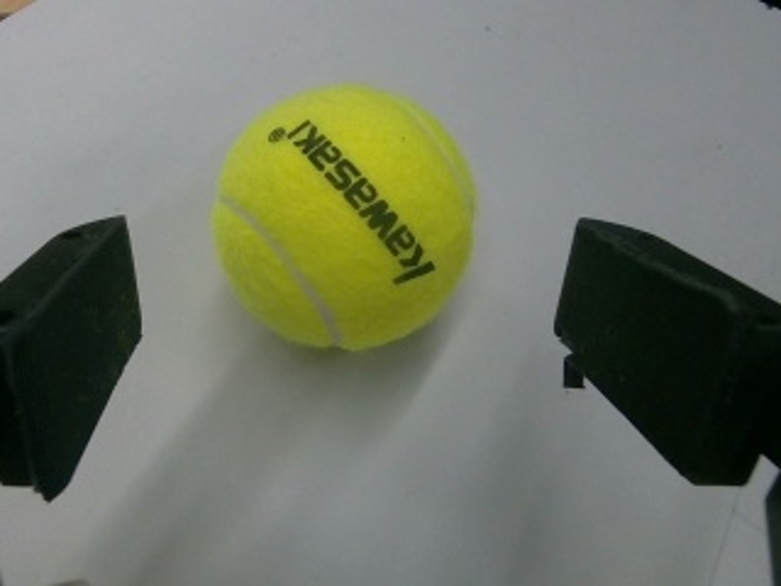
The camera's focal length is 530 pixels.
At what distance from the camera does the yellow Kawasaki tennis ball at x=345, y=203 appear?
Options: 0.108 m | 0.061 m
0.108 m
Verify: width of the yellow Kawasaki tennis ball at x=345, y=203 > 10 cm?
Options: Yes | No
No
